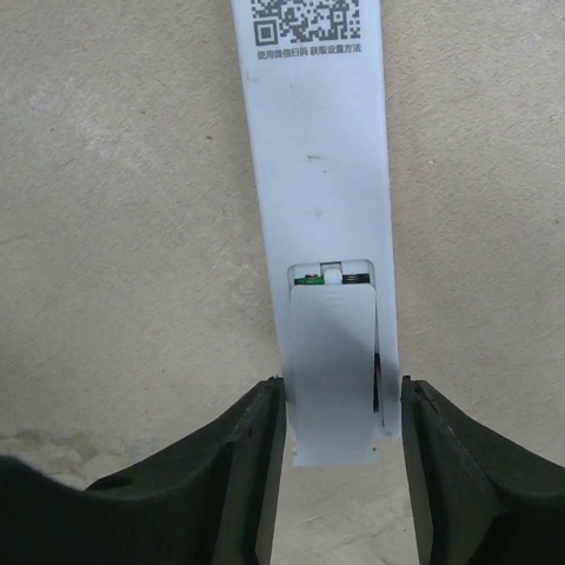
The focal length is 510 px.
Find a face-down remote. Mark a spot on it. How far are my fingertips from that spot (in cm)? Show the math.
Where the fingertips would meet: at (344, 380), depth ≈ 14.8 cm
Face-down remote: at (319, 177), depth ≈ 13.2 cm
Ahead = object depth − fingertip depth = 13.2 − 14.8 = -1.6 cm
Right of the fingertips ≈ -0.6 cm
Down from the fingertips ≈ -5.5 cm
Distance = √(ahead² + right² + down²) = √((-1.6)² + (-0.6)² + (-5.5)²) = 5.8 cm
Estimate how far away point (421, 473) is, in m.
0.105
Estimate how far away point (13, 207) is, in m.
0.156
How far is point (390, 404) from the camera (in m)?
0.155
